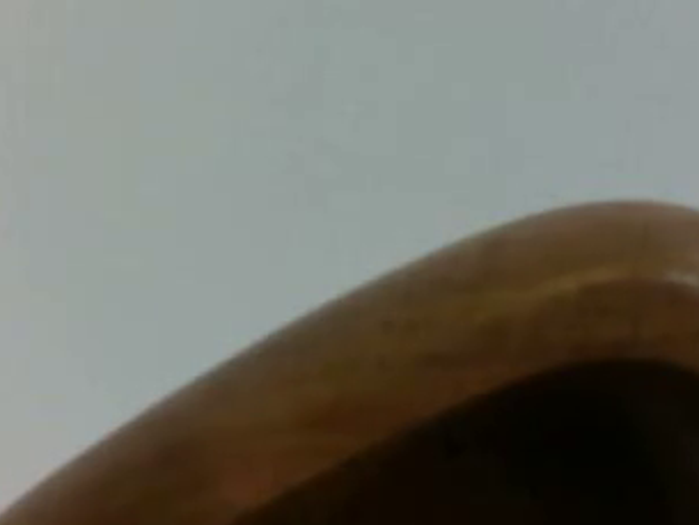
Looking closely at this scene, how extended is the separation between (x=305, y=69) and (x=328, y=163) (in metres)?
0.027

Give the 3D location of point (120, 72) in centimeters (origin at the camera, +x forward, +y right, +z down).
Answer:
(38.8, -6.3, -5.2)

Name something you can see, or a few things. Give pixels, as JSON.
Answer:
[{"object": "brown wooden cup", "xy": [383, 489]}]

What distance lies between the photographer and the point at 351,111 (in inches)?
15.15

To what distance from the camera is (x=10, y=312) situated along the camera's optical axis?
421 millimetres

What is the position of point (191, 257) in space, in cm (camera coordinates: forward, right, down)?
(40.7, -4.6, -0.1)

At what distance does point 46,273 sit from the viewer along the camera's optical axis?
414 mm

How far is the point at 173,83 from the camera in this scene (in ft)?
1.272

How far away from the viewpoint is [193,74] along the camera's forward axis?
0.386m

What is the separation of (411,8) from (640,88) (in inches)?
2.50

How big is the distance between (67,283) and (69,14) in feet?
0.263

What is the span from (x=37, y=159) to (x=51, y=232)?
0.073ft

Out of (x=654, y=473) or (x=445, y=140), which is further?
(x=445, y=140)

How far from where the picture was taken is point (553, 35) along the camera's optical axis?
0.366m

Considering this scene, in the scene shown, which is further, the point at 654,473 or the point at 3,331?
the point at 3,331

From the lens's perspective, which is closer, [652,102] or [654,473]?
[654,473]

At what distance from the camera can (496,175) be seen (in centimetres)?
38.2

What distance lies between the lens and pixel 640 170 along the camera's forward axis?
1.228 feet
